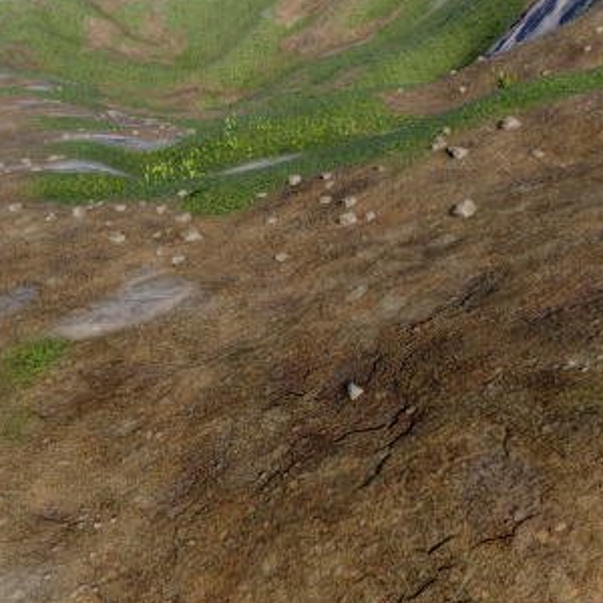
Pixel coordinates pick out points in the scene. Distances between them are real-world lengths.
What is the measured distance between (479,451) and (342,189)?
7242 mm

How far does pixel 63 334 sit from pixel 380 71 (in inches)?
1410

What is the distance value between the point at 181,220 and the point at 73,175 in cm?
565

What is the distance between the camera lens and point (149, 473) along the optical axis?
657cm

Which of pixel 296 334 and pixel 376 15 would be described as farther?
pixel 376 15

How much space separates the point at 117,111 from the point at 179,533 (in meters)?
34.3

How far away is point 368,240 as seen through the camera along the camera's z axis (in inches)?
365

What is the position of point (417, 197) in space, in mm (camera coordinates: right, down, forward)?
(1788, -1625, 9925)

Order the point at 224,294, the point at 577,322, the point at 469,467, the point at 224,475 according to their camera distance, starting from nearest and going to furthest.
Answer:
the point at 469,467
the point at 577,322
the point at 224,475
the point at 224,294

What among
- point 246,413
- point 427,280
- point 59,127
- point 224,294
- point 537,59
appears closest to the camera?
point 246,413

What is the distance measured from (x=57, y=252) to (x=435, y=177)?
22.4 ft

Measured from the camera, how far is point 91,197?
14.6 meters

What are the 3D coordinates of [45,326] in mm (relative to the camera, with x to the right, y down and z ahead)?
(-3778, 351, 9490)

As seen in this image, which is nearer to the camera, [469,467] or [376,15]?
[469,467]

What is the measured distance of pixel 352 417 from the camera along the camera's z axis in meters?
5.89

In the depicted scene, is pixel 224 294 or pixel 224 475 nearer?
pixel 224 475

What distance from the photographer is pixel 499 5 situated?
4051 centimetres

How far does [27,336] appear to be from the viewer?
9308mm

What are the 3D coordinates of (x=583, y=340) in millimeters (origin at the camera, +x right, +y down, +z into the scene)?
(2331, 313, 5336)

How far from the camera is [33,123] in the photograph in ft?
94.0

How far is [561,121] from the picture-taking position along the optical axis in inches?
417

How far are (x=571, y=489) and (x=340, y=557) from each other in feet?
5.60

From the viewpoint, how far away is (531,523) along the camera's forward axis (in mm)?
4202
